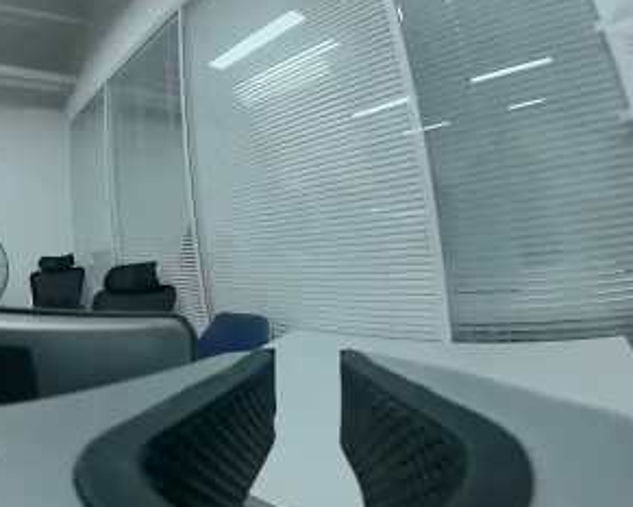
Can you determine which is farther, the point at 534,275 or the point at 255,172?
the point at 255,172

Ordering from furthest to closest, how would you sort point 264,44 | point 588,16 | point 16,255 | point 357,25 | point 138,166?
point 16,255 → point 138,166 → point 264,44 → point 357,25 → point 588,16

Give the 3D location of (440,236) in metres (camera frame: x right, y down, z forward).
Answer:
(0.335, -0.041, 0.864)

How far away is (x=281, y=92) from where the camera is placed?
3.618 feet

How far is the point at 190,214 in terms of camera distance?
1.496 m

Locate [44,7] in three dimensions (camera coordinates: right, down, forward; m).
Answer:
(-2.986, -2.519, 2.250)

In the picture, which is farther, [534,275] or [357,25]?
[357,25]

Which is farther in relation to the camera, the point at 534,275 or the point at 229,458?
the point at 534,275

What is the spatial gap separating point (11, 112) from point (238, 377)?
421.9 centimetres

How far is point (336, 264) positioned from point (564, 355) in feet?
2.258

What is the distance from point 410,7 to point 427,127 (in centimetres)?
37.9

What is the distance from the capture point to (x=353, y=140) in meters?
0.974

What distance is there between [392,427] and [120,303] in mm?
1889

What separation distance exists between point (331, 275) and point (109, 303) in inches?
51.64

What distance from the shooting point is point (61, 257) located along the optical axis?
255.6cm

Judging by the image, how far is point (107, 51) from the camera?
205.3cm

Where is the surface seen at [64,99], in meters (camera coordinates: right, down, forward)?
(-2.861, -1.623, 2.831)

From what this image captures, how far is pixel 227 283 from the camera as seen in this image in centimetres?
143.5

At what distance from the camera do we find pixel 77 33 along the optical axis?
8.564 ft

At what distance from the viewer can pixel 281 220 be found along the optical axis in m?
1.195

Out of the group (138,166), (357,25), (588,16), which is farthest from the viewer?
(138,166)

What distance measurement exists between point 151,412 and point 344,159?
99.7cm

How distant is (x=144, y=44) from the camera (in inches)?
66.02
